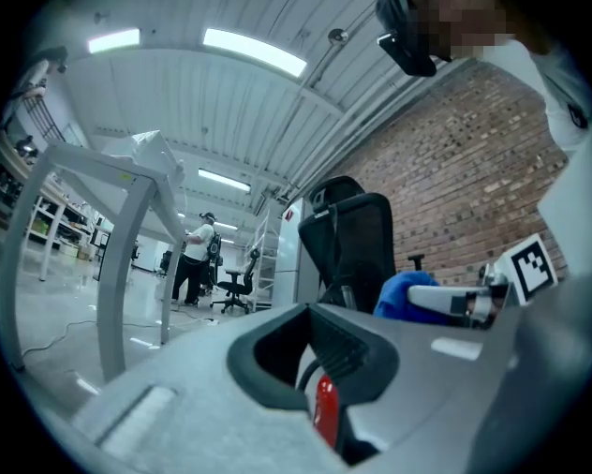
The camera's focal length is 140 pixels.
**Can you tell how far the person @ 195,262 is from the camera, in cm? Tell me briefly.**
179.1 cm.

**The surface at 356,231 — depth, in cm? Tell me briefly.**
Close to 53.7 cm.

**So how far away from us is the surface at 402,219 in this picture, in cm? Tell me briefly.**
Approximately 102.0 cm.

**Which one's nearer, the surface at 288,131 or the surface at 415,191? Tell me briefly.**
the surface at 415,191

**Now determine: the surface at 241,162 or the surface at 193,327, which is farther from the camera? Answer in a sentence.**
My answer is the surface at 241,162.

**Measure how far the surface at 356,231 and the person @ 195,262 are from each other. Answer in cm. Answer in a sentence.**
My estimate is 214.7 cm.

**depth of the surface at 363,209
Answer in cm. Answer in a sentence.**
It's 49.7 cm away.

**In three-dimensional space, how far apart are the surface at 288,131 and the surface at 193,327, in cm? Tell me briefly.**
Just about 289.1 cm.

